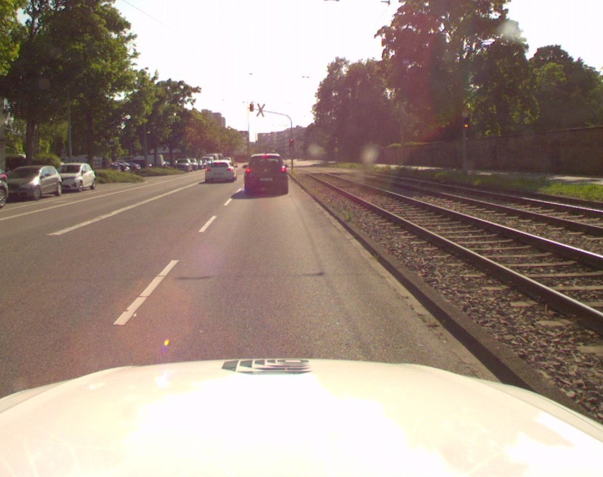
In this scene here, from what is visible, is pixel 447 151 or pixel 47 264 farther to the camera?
pixel 447 151

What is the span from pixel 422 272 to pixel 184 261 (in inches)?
131

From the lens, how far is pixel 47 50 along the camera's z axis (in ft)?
87.9

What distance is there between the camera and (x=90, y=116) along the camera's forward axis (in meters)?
36.9

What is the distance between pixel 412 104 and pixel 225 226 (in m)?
33.8

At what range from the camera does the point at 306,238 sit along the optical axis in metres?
9.78

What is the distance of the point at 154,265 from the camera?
7.35 metres

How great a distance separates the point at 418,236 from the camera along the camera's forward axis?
1020cm

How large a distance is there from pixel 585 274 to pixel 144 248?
6.33m

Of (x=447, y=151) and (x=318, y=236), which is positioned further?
(x=447, y=151)

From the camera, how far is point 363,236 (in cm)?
949

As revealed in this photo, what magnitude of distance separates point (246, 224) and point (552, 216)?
252 inches

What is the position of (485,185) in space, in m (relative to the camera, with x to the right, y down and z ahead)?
(6.96, -2.11, 21.05)

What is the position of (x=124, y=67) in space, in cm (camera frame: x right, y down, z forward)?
(-1374, -1288, 3845)

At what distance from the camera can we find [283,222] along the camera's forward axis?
1201 centimetres

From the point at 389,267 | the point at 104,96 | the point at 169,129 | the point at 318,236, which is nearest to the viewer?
the point at 389,267

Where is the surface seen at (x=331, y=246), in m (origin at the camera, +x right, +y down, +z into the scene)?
(0.45, 0.09, 8.85)

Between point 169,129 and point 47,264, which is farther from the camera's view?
point 169,129

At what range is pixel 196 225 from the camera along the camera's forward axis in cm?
1167

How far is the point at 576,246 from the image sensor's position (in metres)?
8.92

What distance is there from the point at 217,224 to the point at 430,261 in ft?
17.6

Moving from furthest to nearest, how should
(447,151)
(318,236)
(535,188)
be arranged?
(447,151) → (535,188) → (318,236)

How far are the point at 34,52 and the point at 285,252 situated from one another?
25.5 metres
